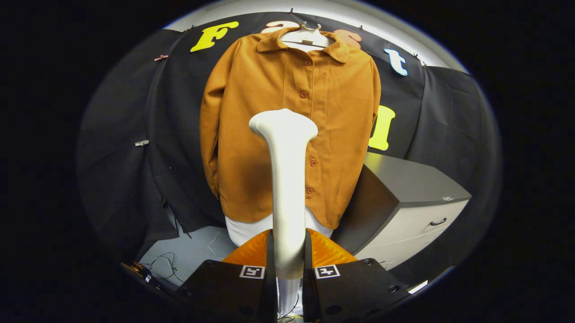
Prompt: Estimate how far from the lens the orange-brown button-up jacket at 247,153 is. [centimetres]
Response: 32.0 cm

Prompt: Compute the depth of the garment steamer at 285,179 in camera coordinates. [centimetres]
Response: 12.4 cm

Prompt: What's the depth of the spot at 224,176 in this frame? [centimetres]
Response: 33.8 cm

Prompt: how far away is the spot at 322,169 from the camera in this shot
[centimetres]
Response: 33.8 cm

